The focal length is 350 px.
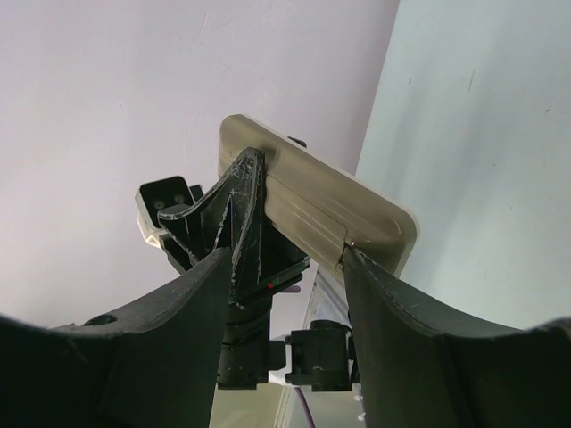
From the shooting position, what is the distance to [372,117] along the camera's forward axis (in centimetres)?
65.4

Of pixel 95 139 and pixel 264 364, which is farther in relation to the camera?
pixel 95 139

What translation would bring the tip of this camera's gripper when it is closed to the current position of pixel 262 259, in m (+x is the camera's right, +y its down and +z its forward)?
(-0.016, 0.011, 0.074)

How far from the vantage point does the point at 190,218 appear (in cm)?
23.8

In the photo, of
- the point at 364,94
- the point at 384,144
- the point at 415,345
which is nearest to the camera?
the point at 415,345

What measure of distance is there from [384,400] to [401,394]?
14mm

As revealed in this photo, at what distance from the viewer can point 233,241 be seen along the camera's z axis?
0.205 m

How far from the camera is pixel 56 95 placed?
569 mm

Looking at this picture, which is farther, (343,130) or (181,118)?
(343,130)

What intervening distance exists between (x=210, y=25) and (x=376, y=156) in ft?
1.213

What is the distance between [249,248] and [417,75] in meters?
0.473

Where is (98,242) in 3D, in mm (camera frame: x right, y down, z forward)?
(-362, 48, 656)

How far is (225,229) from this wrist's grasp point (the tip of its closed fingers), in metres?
0.070

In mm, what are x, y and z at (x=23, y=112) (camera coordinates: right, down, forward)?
(-434, -170, 563)

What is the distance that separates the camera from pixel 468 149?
1.384ft

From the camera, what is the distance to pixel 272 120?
67.1 centimetres

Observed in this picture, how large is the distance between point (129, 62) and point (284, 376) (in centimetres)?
55.2

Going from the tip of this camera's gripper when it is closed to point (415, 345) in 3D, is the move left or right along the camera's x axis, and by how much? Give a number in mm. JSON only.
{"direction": "right", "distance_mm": 24}

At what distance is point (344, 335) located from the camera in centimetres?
44.2

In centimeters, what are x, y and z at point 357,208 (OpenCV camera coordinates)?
(2.9, -0.4, 15.1)

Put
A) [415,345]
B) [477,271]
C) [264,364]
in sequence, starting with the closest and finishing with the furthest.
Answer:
[415,345] → [264,364] → [477,271]

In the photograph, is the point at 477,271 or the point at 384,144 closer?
the point at 477,271

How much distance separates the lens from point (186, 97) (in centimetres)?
62.3

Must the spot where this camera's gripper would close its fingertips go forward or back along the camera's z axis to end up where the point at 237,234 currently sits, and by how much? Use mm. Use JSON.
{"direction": "forward", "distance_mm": 52}

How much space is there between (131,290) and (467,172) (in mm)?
635

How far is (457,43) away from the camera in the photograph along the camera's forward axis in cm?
46.4

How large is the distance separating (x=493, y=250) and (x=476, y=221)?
0.040m
